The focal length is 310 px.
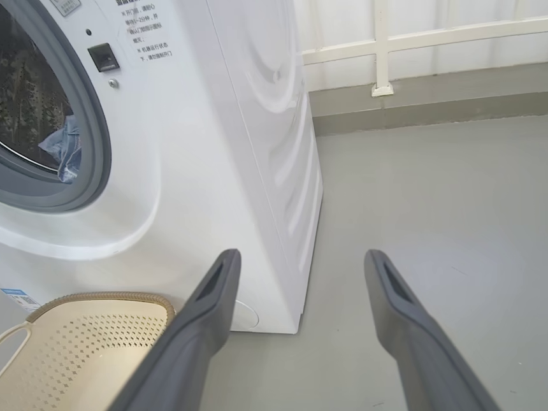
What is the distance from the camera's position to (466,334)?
433mm

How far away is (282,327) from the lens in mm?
478

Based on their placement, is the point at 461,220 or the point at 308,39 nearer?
the point at 461,220

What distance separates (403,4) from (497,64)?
39.4 centimetres

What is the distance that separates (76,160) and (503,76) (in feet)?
3.86

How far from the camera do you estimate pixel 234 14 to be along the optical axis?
30.9 cm

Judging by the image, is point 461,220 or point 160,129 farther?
point 461,220

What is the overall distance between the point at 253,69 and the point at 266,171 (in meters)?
0.12

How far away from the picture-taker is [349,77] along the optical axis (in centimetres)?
105.7

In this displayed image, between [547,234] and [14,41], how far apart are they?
1007 millimetres

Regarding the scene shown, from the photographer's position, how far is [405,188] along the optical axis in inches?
28.81

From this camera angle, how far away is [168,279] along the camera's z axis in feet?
1.48

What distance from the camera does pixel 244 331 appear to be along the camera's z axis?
0.51 m

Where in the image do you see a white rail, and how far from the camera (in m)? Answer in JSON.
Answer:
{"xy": [461, 35], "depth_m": 0.850}

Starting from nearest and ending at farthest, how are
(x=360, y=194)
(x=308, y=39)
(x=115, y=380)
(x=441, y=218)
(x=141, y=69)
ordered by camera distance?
(x=141, y=69) → (x=115, y=380) → (x=441, y=218) → (x=360, y=194) → (x=308, y=39)

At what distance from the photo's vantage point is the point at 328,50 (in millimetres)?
933

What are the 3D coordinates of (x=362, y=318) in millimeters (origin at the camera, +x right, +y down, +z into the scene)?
(145, 186, 496)

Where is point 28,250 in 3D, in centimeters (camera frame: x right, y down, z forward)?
(-36.7, 6.8, 48.1)
